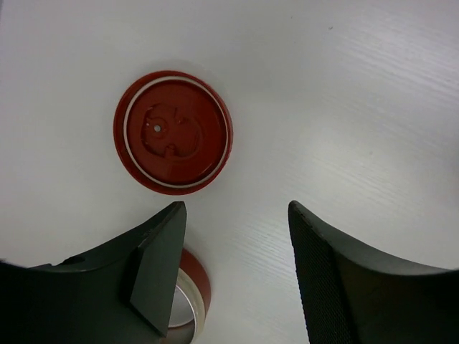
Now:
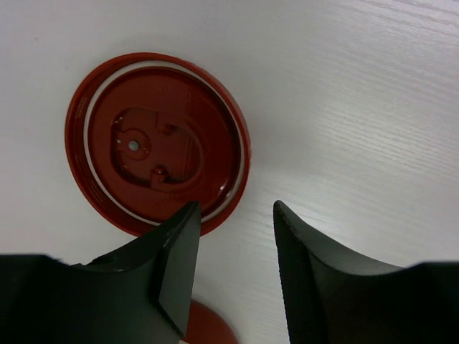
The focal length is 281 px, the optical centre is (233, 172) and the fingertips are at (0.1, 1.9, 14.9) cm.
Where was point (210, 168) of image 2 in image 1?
[205, 148]
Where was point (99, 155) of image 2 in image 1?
[133, 131]
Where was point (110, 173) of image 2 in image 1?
[138, 145]
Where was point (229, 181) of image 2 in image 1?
[217, 158]
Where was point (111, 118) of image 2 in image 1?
[146, 108]
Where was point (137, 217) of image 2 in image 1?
[150, 178]
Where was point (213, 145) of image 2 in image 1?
[209, 134]
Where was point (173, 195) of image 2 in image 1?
[178, 164]
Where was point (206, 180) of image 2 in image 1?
[202, 156]
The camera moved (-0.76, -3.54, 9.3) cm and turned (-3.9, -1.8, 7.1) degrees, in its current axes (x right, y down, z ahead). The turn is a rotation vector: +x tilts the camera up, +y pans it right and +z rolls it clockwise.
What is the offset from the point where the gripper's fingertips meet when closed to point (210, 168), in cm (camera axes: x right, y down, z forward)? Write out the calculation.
Same point in image 1: (205, 148)
Lens distortion: small
Corrected for the turn = (205, 148) rotated by (3.9, 1.8, -7.1) degrees = (210, 132)
Disparity in y = 132 - 168 = -36 px
Pixels from centre = 132 - 172 = -40 px
Depth = (focal length * move down - pixels from centre * move ahead) / disparity = (281 * (-3.54) - (-40) * 9.3) / (-36) = (-994.74 - (-372)) / (-36) = -622.74 / (-36) = 17.3 cm
Right of the camera = (x - centre x) * depth / focal length = (210 - 233) * 17.3 / 281 = -1.4 cm
Down from the camera = (y - centre y) * depth / focal length = (168 - 172) * 17.3 / 281 = -0.2 cm
From the fingertips = (right, down, depth) - fingertips = (-1.4, -0.2, 17.3) - (0.1, 1.9, 14.9) = (-1.5, -2.1, 2.4) cm
Would closing now pinch that exact spot? no
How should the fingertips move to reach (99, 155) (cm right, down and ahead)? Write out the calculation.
Same point in image 1: (133, 131)
Lens distortion: small
Corrected for the turn = (133, 131) rotated by (3.9, 1.8, -7.1) degrees = (136, 124)
Disparity in x = 136 - 99 = 37 px
Pixels from centre = 136 - 233 = -97 px
Depth = (focal length * move right - pixels from centre * move ahead) / disparity = (281 * (-0.76) - (-97) * 9.3) / 37 = (-213.56 - (-902.1)) / 37 = 688.54 / 37 = 18.6 cm
Right of the camera = (x - centre x) * depth / focal length = (99 - 233) * 18.6 / 281 = -8.9 cm
Down from the camera = (y - centre y) * depth / focal length = (155 - 172) * 18.6 / 281 = -1.1 cm
From the fingertips = (right, down, depth) - fingertips = (-8.9, -1.1, 18.6) - (0.1, 1.9, 14.9) = (-9.0, -3.0, 3.7) cm
Would closing now pinch that exact spot? no
